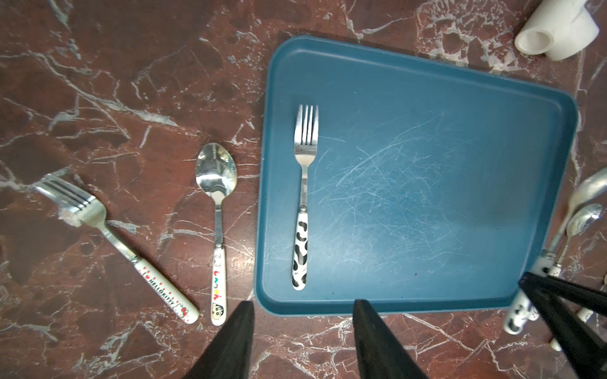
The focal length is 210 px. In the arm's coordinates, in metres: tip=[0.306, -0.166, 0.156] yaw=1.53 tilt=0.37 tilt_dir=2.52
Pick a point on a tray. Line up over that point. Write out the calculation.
Tray: at (427, 82)
Going straight down, the gripper lands at: (276, 218)
Gap right in the image ≈ 0.165 m
Gap up in the image ≈ 0.134 m
Image right, in the arm's axes = (cos(yaw), sin(yaw)) = (cos(1.53), sin(1.53)) = (0.041, 0.999)
Image up, in the arm's axes = (-sin(yaw), cos(yaw)) = (-0.999, 0.041)
Move = gap right × image right + gap up × image up = 0.165 × (0.041, 0.999) + 0.134 × (-0.999, 0.041) = (-0.127, 0.170) m
Target = tip + move = (0.306, -0.166) + (-0.127, 0.170) = (0.179, 0.004) m
Length of the move = √((-0.127)² + 0.170²) = 0.212 m
Lined up already (within 0.02 m)? 0.212 ≥ 0.02, so no
